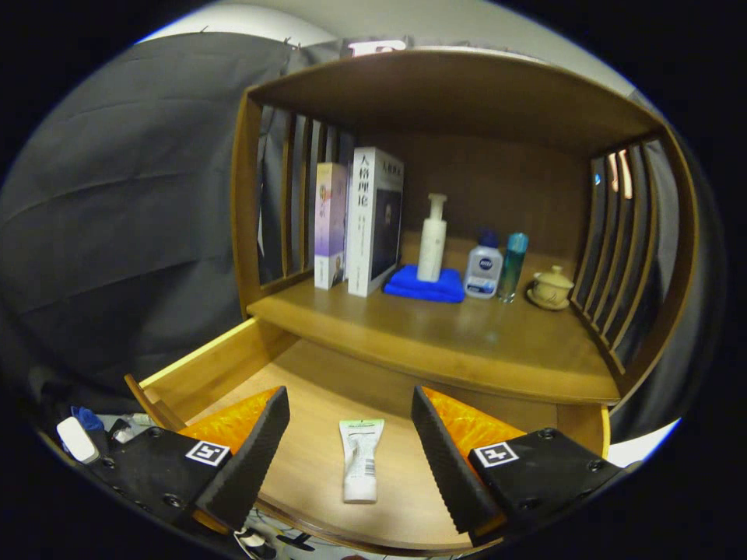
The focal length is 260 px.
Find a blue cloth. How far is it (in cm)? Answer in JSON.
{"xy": [443, 290], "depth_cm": 40.0}
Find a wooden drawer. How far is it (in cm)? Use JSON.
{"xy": [342, 387], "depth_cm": 34.5}
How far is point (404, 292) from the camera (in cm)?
41.5
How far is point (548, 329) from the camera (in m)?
0.307
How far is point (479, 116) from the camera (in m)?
0.289
